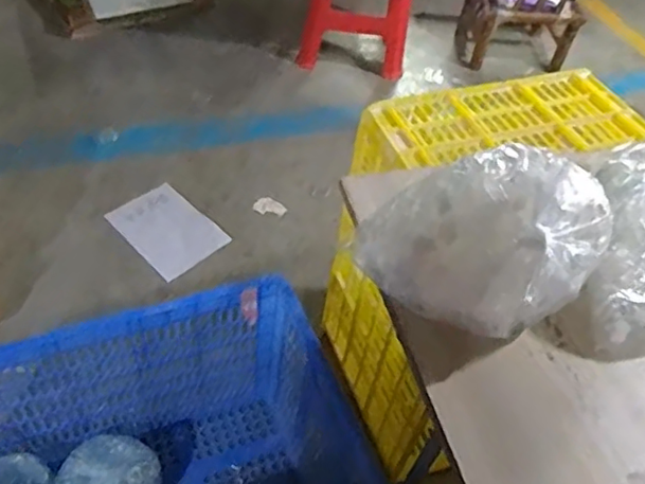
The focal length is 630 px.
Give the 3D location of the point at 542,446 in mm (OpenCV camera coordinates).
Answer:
(191, 179, 560)

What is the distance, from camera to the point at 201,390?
118.8 centimetres

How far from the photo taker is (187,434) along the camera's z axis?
47.52 inches

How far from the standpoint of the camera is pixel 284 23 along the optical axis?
2.042 meters

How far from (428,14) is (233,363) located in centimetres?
168.0

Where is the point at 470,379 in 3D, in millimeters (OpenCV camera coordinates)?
(136, 128, 591)

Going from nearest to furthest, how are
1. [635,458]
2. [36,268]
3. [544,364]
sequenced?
[635,458], [544,364], [36,268]

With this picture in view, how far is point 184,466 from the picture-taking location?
3.874ft

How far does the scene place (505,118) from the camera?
104.0cm

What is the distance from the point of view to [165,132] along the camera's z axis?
1.715 m

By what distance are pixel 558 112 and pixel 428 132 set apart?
231 millimetres

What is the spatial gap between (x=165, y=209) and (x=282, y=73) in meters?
0.646

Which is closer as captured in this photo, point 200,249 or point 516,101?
point 516,101

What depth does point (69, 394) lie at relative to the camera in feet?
3.335

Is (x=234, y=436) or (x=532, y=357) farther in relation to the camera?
(x=234, y=436)

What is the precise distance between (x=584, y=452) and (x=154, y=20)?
181.4 centimetres

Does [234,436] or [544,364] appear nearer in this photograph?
[544,364]

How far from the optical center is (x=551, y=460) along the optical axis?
0.552 meters

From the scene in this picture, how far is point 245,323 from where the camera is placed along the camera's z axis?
1093 mm

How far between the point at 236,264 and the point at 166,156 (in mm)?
383

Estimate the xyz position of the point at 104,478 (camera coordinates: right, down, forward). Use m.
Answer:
(-0.354, 0.383, 0.983)

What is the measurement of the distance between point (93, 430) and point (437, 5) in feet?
6.376

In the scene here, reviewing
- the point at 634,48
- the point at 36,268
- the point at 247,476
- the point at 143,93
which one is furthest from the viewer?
the point at 634,48
